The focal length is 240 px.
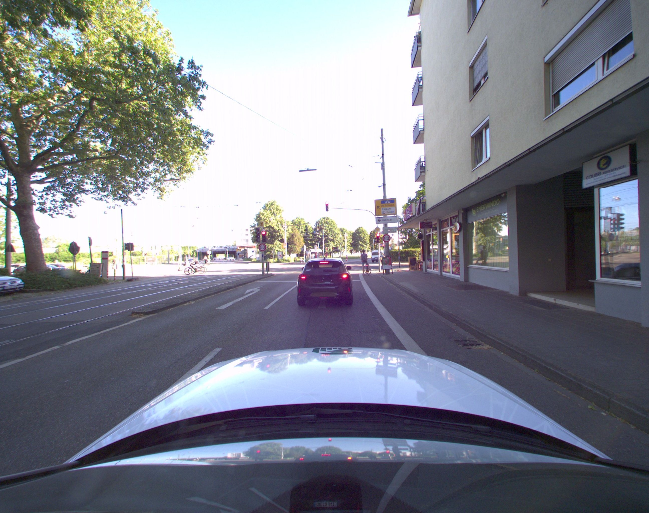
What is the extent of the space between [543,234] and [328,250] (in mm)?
69537

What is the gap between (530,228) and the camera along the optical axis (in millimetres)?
7014

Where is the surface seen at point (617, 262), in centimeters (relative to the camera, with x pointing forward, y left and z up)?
(463, -550, -15)

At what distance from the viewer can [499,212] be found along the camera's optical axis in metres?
8.14

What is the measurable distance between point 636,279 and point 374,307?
498 cm

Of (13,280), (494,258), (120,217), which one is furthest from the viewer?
(120,217)

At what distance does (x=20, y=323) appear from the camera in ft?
19.4

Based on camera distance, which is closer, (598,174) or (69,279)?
(598,174)

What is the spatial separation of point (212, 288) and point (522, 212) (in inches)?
459

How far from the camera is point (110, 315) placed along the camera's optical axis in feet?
21.0

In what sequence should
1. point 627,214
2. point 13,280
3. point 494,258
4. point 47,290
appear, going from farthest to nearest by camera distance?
point 47,290, point 13,280, point 494,258, point 627,214

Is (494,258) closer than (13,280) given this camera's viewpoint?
Yes

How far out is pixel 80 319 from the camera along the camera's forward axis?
20.1ft

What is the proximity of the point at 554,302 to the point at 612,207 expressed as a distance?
2.43 m

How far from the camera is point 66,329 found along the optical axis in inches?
203

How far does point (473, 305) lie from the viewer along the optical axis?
6.25m

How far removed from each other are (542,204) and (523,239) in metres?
1.10

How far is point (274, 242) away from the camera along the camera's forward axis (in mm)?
60406

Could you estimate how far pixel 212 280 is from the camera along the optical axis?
15667mm

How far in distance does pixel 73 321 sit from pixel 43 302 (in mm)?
5317

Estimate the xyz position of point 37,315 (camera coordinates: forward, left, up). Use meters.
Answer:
(6.67, 7.99, -1.64)

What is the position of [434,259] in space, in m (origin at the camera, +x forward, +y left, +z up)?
(14.93, -6.50, -0.27)

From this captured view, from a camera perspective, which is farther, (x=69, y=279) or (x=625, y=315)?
(x=69, y=279)
